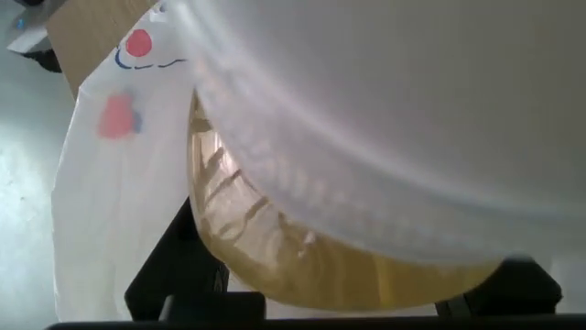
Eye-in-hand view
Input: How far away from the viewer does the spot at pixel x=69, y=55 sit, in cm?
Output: 32.7 cm
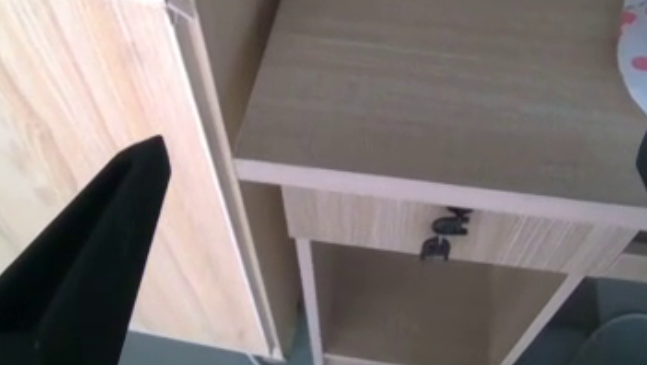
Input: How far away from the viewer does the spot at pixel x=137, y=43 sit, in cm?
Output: 40.6 cm
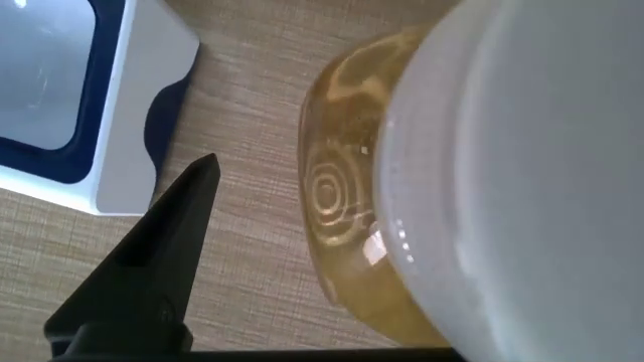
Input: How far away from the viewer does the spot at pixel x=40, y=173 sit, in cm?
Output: 13.7 cm
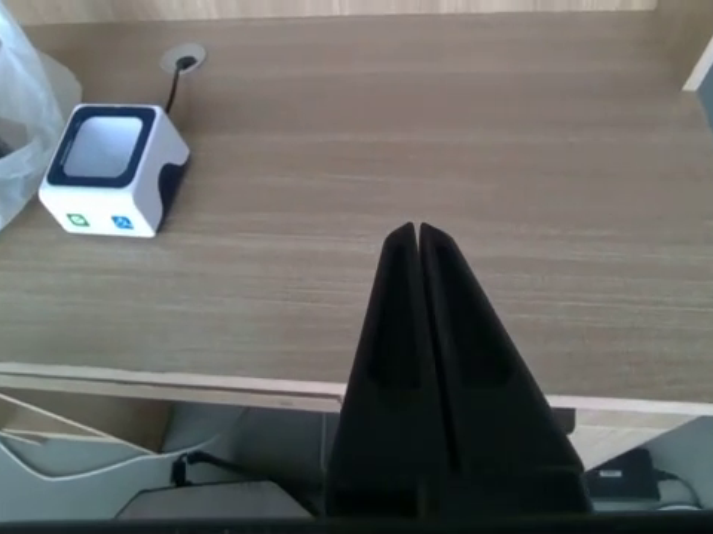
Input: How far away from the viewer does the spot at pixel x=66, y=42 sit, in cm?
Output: 62.5 cm
